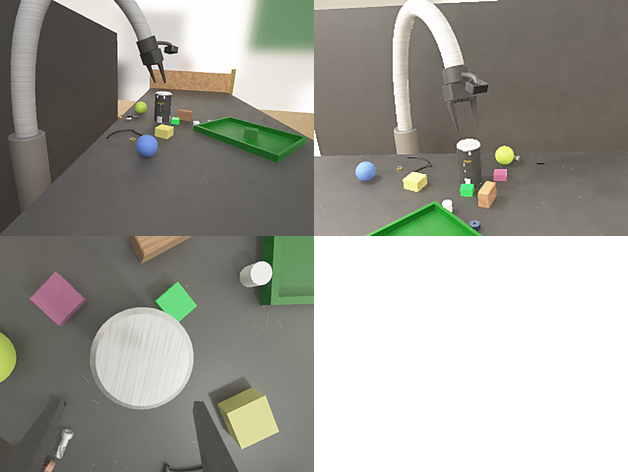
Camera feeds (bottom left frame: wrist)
Advance the TCP 8 centimetres along its approach direction: would it remain short of the can?
no

Robot, how far forward along the gripper's pointing direction is the bolt at [64, 442] from your fingertips (cm)? No need to be exact. Reply in plain English.
For the fingertips to be even with the bolt at [64, 442], the arm must advance 9 centimetres.

Determine the axial distance between the fingertips and the block at [175, 302]. (Unit: cm) No need to be exact. Reply in plain English.
To be level with the block at [175, 302], the gripper must still advance 15 centimetres.

find the forward offset of the cap from the fingertips along the gripper's axis
(Unit: cm) No need to be exact. Reply in plain English.
To be level with the cap, the gripper must still advance 17 centimetres.

Relative to my fingertips, how far to the side is the cap (cm)? No need to be exact. Reply in plain English.
Measured left/right from the fingertips, the cap sits 11 centimetres right.

